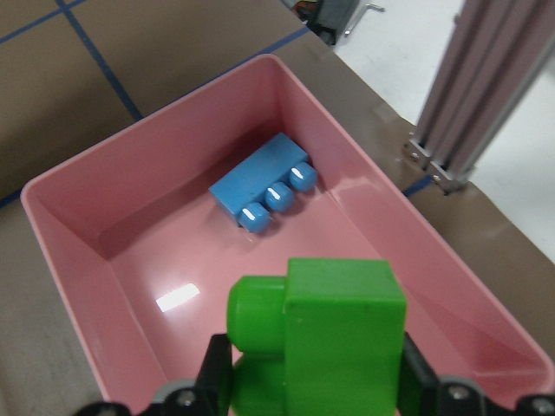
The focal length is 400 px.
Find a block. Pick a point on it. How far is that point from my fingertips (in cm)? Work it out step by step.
Where the fingertips would meet: at (308, 353), depth: about 16.0 cm
Block: at (255, 188), depth: about 38.0 cm
Forward = object depth - fingertip depth = 38.0 - 16.0 = 22.0 cm
Right of the fingertips: about -3.4 cm
Down from the fingertips: about -7.6 cm
Straight-line distance = sqrt(forward^2 + right^2 + down^2) = sqrt(22.0^2 + (-3.4)^2 + (-7.6)^2) = 23.5 cm
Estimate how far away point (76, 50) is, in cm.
52.4
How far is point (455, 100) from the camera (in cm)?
32.2
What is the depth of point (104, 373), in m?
0.266
